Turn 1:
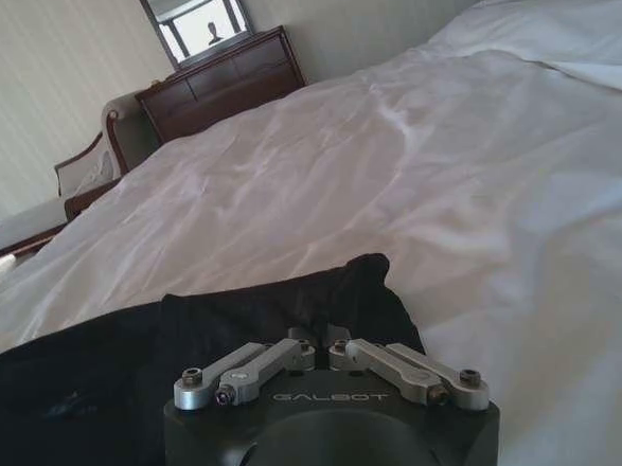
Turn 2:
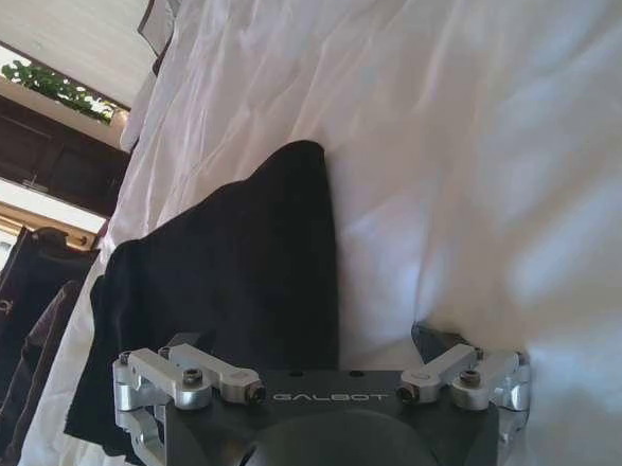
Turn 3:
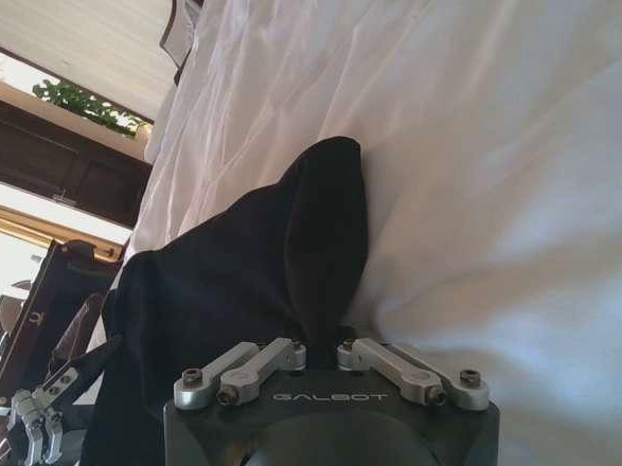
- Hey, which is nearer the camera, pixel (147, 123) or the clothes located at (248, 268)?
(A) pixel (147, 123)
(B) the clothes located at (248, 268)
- B
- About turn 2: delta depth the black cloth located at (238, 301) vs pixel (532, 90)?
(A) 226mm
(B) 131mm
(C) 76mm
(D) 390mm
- C
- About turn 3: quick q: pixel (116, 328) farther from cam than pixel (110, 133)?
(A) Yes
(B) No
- B
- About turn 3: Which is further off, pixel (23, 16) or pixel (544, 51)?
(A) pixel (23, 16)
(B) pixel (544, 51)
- A
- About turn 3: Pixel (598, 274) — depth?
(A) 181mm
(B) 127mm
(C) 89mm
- B
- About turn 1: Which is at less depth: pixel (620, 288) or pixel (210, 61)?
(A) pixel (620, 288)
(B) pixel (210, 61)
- A
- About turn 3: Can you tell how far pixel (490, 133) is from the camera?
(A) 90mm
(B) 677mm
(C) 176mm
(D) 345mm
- C
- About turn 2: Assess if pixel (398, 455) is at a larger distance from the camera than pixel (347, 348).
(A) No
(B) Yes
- A
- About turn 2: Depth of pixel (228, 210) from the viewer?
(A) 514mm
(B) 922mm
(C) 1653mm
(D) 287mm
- D
